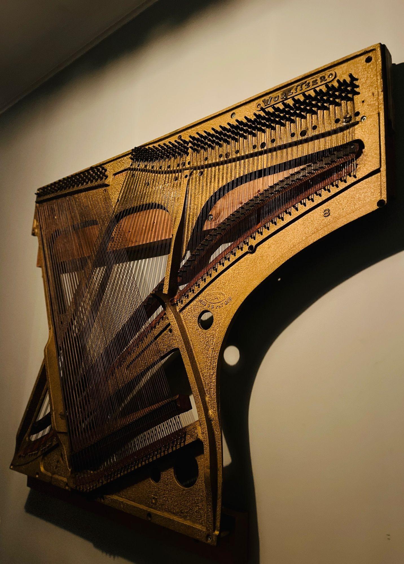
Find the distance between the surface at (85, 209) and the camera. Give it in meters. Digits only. 2.117
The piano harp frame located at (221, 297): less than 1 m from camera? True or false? False
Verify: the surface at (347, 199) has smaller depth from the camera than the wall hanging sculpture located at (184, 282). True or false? True
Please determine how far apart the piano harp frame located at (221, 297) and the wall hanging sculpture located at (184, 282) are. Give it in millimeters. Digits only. 146
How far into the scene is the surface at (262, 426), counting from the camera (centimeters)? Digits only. 166.9
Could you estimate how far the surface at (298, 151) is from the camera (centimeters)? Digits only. 160.6
